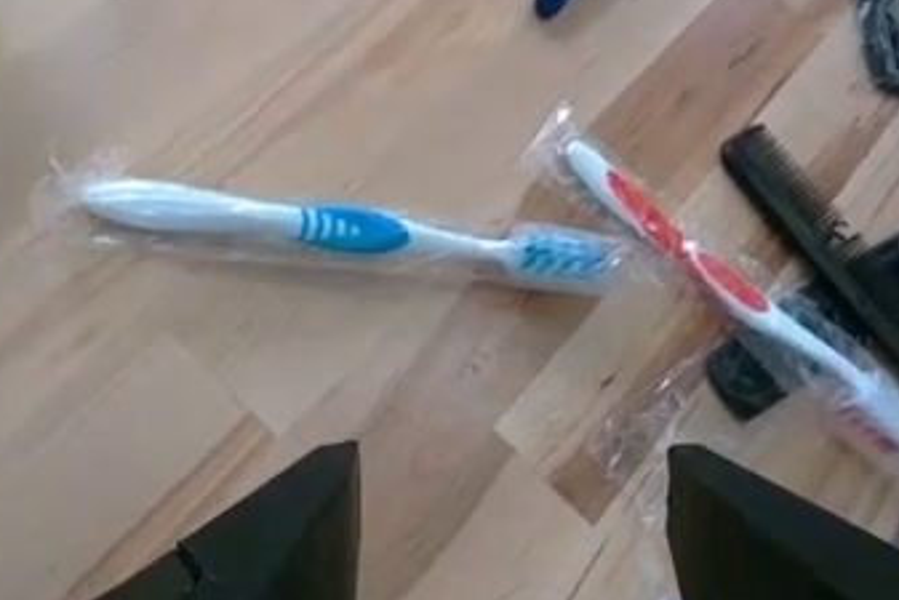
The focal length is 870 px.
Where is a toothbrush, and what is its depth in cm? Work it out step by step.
Pixel: (550, 257)
Edges: (82, 203), (623, 266)
Size in the image = √((623 − 82)² + (266 − 203)²) = 545 px
Real size ≈ 16.3 cm
Depth = focal length × real size ÷ size in the image = 870 × 16.3 ÷ 545 = 26.0 cm
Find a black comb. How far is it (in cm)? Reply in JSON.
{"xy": [889, 318], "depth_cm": 31.9}
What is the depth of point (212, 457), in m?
0.240
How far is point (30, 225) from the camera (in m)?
0.242
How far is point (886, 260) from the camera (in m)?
0.332
